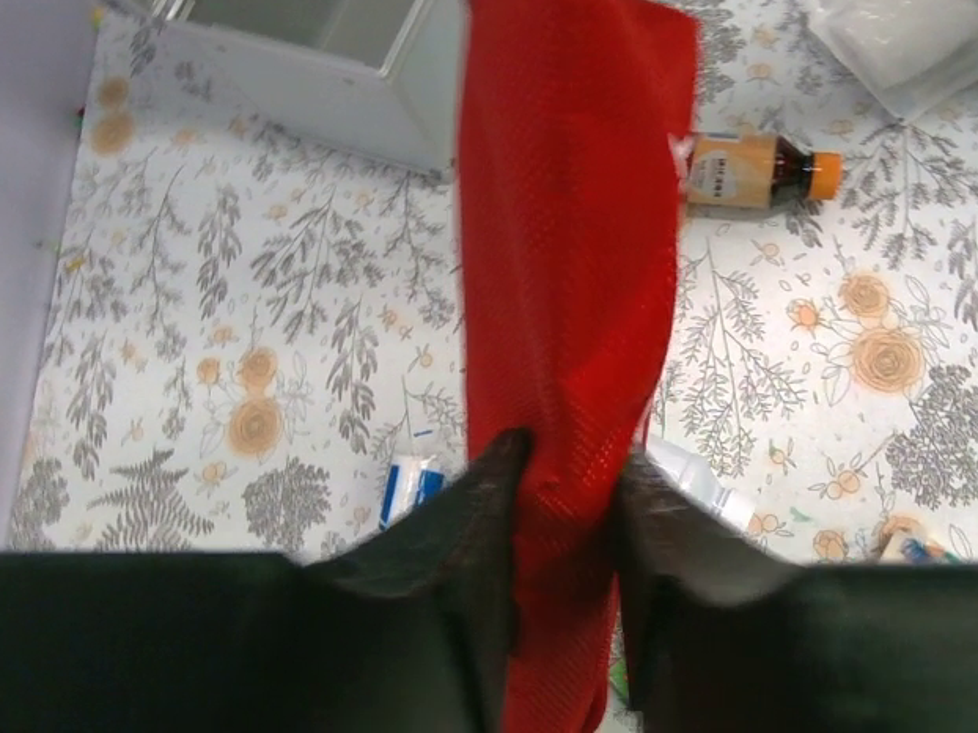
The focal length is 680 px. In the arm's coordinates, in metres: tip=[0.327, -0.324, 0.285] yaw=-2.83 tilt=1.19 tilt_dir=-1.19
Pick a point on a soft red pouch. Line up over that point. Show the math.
Soft red pouch: at (584, 52)
Going straight down, the gripper lands at: (565, 447)
Gap right in the picture ≈ 0.014 m
Gap up in the picture ≈ 0.050 m
Picture right, in the arm's axes = (cos(yaw), sin(yaw)) = (cos(-2.83), sin(-2.83)) = (-0.952, -0.307)
Picture up, in the arm's axes = (-sin(yaw), cos(yaw)) = (0.307, -0.952)
Move = gap right × picture right + gap up × picture up = 0.014 × (-0.952, -0.307) + 0.050 × (0.307, -0.952) = (0.002, -0.052) m
New position = tip + move = (0.327, -0.324) + (0.002, -0.052) = (0.329, -0.376) m
Distance to move = √(0.002² + (-0.052)²) = 0.052 m
Already lined up (within 0.02 m)? 0.052 ≥ 0.02, so no
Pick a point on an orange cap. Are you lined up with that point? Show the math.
Orange cap: at (824, 183)
Going straight down, the gripper lands at: (565, 447)
Gap right in the picture ≈ 0.115 m
Gap up in the picture ≈ 0.201 m
Picture right, in the arm's axes = (cos(yaw), sin(yaw)) = (cos(-2.83), sin(-2.83)) = (-0.952, -0.307)
Picture up, in the arm's axes = (-sin(yaw), cos(yaw)) = (0.307, -0.952)
Move = gap right × picture right + gap up × picture up = 0.115 × (-0.952, -0.307) + 0.201 × (0.307, -0.952) = (-0.048, -0.227) m
New position = tip + move = (0.327, -0.324) + (-0.048, -0.227) = (0.279, -0.551) m
Distance to move = √((-0.048)² + (-0.227)²) = 0.232 m
Lined up (within 0.02 m)? 0.232 ≥ 0.02, so no
